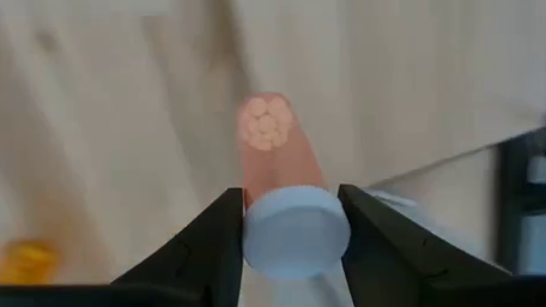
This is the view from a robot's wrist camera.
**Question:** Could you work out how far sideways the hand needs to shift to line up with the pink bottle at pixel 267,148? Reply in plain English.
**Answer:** Compared with the fingertips, the pink bottle at pixel 267,148 sits off to the side by 0.005 m left.

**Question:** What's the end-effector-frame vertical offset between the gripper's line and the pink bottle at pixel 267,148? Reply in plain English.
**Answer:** Relative to where the jaws point in the wrist view, the pink bottle at pixel 267,148 is 0.014 m up.

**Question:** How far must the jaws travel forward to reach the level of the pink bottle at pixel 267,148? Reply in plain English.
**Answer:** Only counting the approach direction, the pink bottle at pixel 267,148 is forward of the fingertip plane by 0.007 m.

